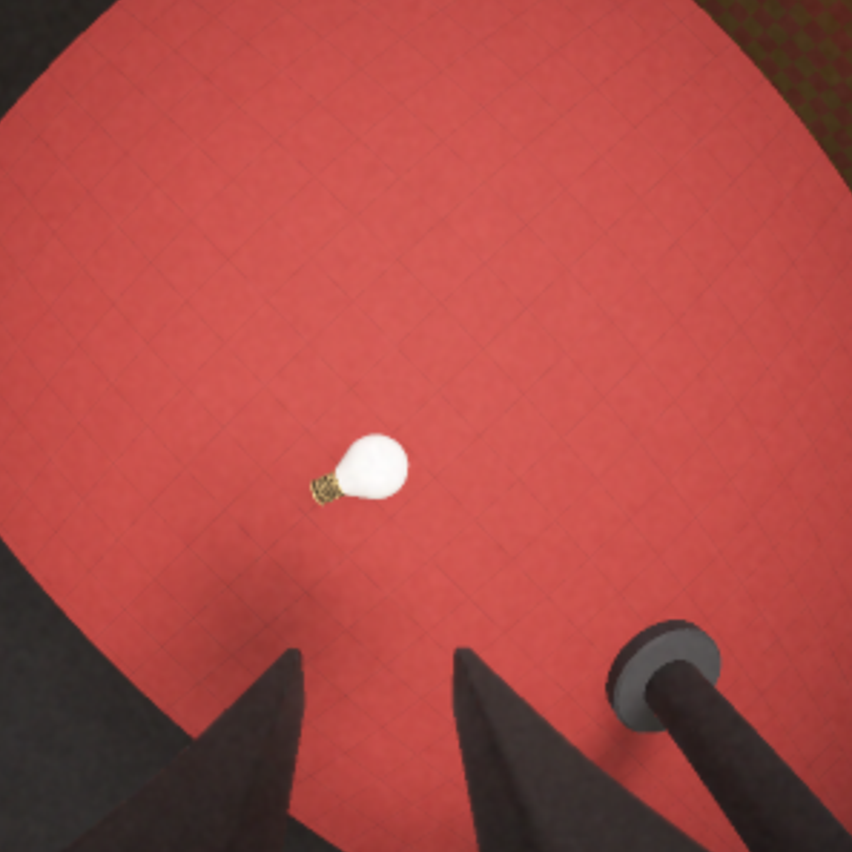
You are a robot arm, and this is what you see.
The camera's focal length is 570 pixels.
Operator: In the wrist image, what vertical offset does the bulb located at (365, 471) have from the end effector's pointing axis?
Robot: Moving 0.009 m up aligns it.
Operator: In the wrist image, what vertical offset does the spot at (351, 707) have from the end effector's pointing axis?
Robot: Moving 0.169 m down aligns it.
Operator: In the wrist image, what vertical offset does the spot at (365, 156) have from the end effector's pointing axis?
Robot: Moving 0.200 m up aligns it.
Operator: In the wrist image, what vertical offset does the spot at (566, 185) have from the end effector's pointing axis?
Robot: Moving 0.185 m up aligns it.
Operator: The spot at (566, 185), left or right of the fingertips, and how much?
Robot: About 0.122 m to the right, I think.
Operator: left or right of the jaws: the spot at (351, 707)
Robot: Left!
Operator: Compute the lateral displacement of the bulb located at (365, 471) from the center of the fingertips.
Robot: I'd say 0.006 m to the left.
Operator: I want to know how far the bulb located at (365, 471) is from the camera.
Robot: About 0.309 m from the camera.
